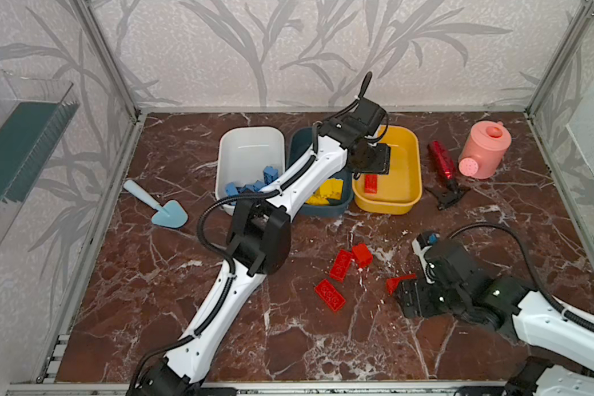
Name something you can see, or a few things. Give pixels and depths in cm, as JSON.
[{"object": "red lego brick upright", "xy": [343, 259], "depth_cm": 91.8}, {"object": "red lego brick under pile", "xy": [335, 301], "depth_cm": 86.3}, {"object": "small red lego brick", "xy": [363, 256], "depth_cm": 91.9}, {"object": "pink toy watering can", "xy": [487, 143], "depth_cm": 100.2}]
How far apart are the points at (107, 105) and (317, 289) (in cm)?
75.8
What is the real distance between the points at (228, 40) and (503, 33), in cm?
71.2
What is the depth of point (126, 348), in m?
0.822
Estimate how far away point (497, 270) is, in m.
0.921
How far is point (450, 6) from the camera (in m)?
1.031
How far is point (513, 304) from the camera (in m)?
0.584
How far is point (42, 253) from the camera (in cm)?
87.7
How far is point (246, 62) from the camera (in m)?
1.150
